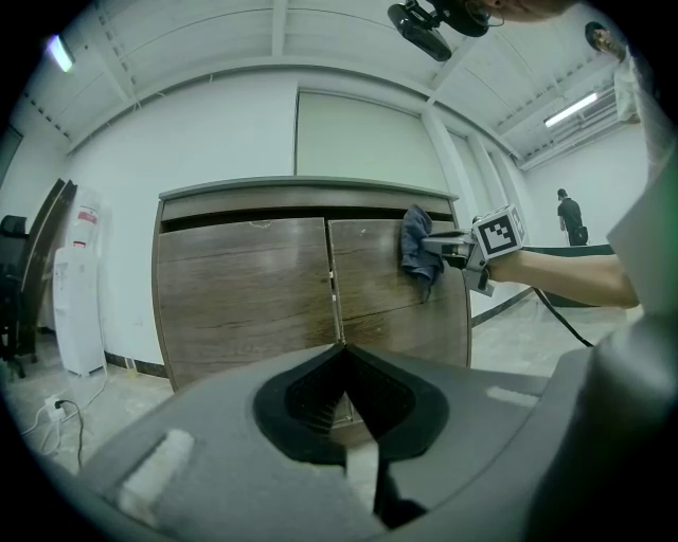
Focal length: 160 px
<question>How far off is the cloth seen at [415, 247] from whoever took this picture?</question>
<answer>Approximately 32.4 cm</answer>
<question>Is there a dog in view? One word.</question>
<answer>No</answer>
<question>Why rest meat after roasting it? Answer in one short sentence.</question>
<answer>Resting helps the meat keep its juices when it is cut.</answer>
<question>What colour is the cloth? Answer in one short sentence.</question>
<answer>The cloth is dark blue-grey.</answer>
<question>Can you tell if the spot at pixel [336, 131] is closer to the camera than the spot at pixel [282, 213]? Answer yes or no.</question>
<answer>No</answer>
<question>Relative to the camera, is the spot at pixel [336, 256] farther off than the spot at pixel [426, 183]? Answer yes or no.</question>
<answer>No</answer>
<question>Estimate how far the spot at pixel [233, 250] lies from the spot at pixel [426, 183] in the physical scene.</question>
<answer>Approximately 165.2 cm</answer>
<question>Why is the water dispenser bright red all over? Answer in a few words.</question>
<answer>It isn't; it's mostly white.</answer>
